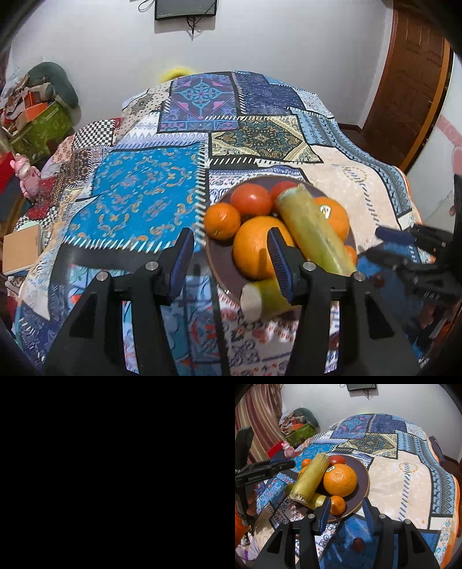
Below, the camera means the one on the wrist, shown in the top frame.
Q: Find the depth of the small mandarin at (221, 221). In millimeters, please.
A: Approximately 169 mm.
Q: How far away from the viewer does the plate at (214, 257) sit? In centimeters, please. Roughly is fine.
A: It's 17 cm away.
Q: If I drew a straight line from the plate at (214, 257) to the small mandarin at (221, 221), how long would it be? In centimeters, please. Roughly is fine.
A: The distance is about 4 cm.
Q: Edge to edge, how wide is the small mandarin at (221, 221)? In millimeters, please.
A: Best guess: 37 mm.
